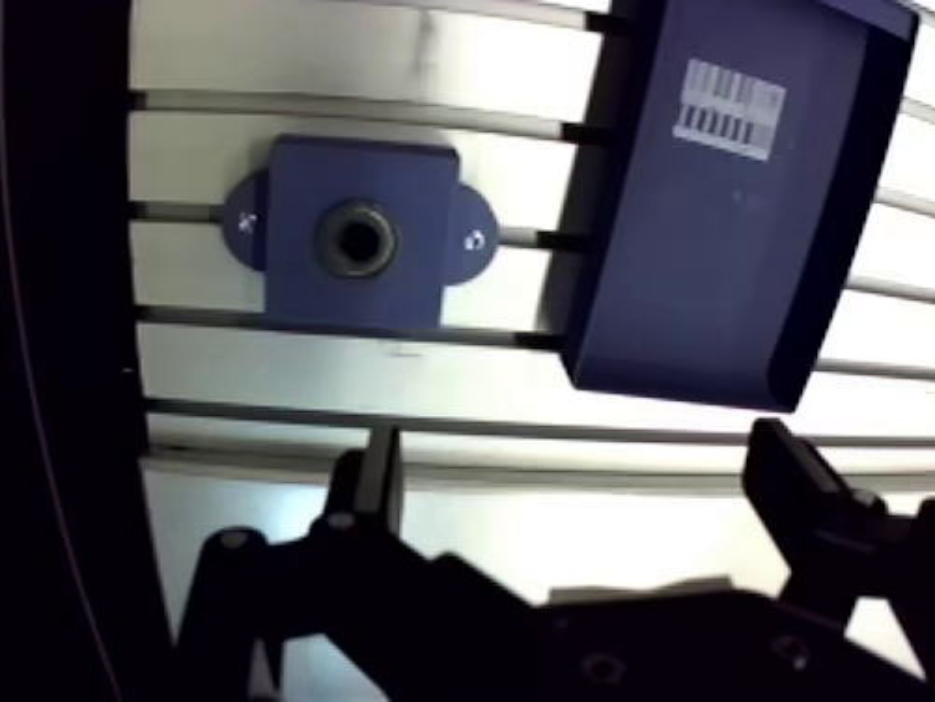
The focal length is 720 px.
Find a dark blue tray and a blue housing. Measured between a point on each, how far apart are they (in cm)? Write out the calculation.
Dark blue tray: pixel (693, 262), depth ~ 32.0 cm
Blue housing: pixel (409, 185), depth ~ 27.5 cm
Gap in the image plane ~ 13.1 cm
Depth gap = 32.0 - 27.5 = 4.5 cm
Straight-line distance = sqrt(gap in the image plane**2 + depth gap**2) = sqrt(13.1**2 + 4.5**2) = 13.9 cm
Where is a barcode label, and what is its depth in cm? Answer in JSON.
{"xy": [732, 107], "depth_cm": 28.5}
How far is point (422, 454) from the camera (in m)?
0.363
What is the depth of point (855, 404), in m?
0.374
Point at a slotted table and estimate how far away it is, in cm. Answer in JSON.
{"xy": [320, 383], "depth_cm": 33.9}
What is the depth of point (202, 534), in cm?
36.0
